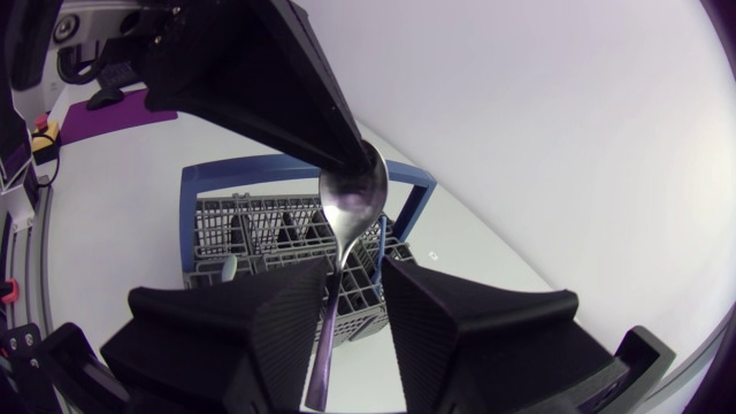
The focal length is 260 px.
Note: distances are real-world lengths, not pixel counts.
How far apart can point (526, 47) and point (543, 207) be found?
0.400 meters

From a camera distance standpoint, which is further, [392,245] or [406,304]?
[392,245]

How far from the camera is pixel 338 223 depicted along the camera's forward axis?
103 mm

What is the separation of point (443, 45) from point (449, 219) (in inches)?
18.37

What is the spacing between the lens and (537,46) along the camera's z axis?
440 mm

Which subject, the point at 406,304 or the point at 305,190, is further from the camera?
the point at 305,190

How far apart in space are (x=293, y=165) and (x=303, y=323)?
0.327 feet

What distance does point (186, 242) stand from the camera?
0.148 meters

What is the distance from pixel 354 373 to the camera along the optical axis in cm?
25.7

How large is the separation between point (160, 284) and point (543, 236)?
31.04 inches

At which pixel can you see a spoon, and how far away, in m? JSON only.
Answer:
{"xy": [350, 201], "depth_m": 0.104}

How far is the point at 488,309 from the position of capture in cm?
4.1

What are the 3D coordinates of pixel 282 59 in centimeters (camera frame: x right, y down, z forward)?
(-2.4, -4.3, 7.3)

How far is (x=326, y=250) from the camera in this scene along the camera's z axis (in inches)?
9.35

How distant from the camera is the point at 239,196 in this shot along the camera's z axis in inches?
9.73

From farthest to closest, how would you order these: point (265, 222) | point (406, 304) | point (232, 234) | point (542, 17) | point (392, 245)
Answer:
point (542, 17), point (392, 245), point (265, 222), point (232, 234), point (406, 304)

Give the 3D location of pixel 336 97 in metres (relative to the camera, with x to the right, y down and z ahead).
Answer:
(-0.007, -0.031, 0.079)

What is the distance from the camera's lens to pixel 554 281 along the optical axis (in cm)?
53.7
